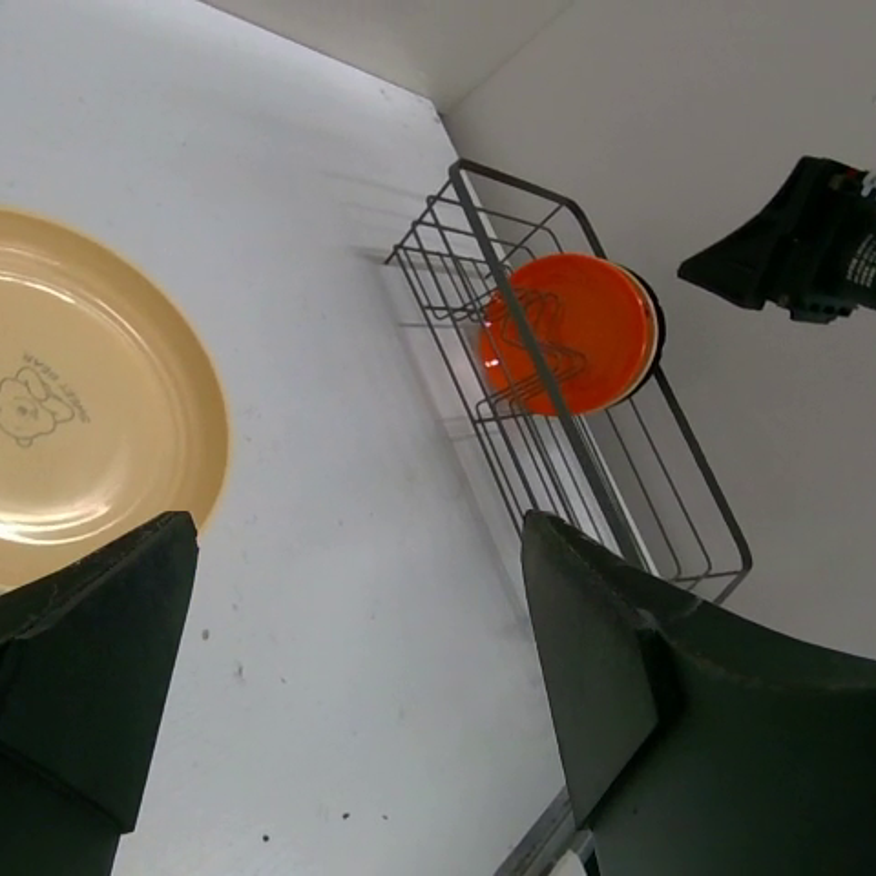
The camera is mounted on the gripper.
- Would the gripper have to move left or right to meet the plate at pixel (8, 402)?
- Left.
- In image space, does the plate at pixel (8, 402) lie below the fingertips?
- No.
